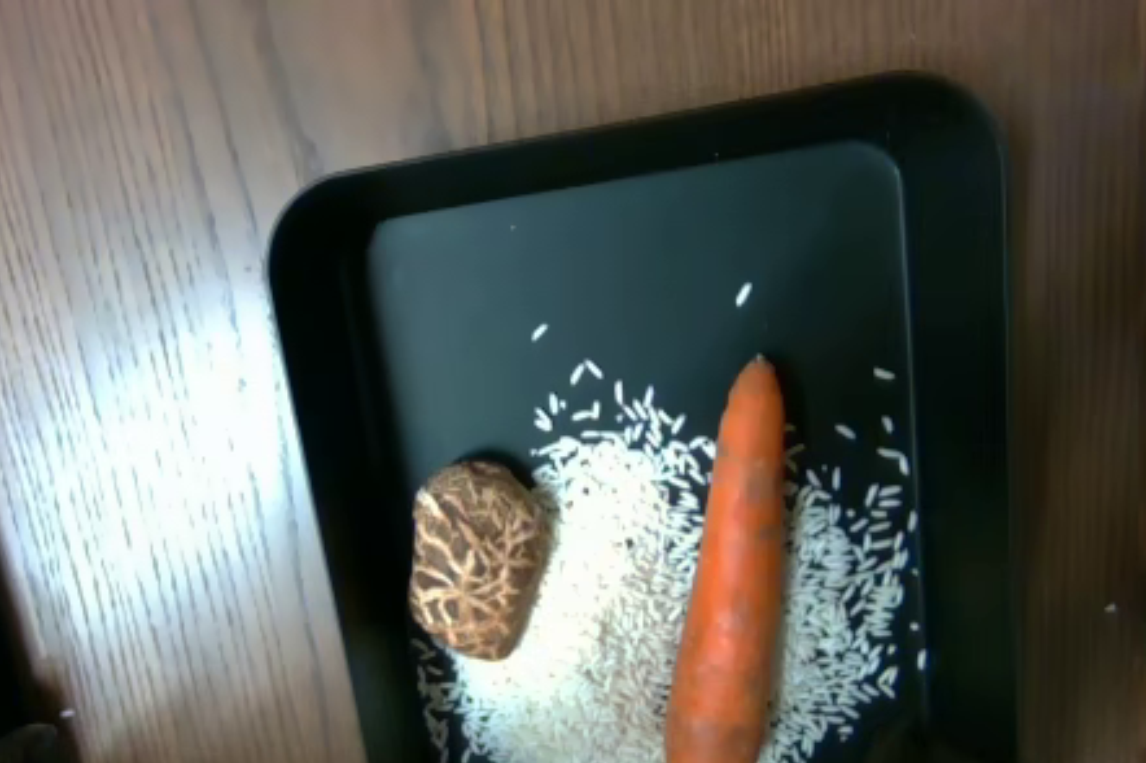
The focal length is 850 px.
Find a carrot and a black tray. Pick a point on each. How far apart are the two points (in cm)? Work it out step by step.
Carrot: at (732, 631), depth ≈ 24.7 cm
Black tray: at (818, 195), depth ≈ 23.7 cm
Offset in the image plane ≈ 12.7 cm
Depth offset = 24.7 - 23.7 = 1.0 cm
Straight-line distance = √(offset in the image plane² + depth offset²) = √(12.7² + 1.0²) = 12.7 cm
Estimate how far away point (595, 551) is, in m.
0.27
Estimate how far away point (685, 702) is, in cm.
25.5
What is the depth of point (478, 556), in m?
0.25
